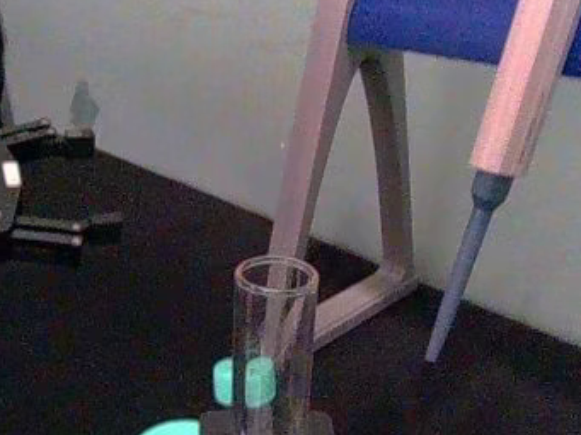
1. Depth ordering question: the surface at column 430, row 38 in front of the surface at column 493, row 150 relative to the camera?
no
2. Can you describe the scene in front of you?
A clear, open-topped tube stands in the foreground on a black surface, with teal-green round items near its base. Behind it is a grey stand with a blue crossbar, and a pale pipette-like tool with a grey tapered tip hangs on the right. Black gripper-like parts show at the left, and a plain pale wall is at the back.
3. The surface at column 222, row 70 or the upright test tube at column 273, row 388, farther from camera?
the surface at column 222, row 70
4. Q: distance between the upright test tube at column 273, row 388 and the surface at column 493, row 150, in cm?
19.8 centimeters
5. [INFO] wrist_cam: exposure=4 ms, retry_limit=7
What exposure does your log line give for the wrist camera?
4 ms
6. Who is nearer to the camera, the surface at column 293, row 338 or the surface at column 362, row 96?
the surface at column 293, row 338
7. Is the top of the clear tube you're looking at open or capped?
Open, with no cap on
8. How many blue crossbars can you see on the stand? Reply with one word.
One
